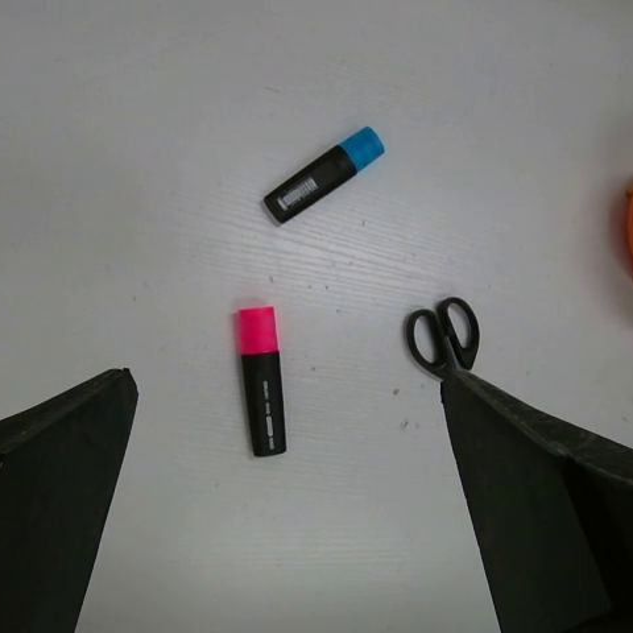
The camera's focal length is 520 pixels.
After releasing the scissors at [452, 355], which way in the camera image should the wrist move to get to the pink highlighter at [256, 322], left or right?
left
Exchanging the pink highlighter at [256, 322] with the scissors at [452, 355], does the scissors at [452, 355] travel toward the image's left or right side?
left
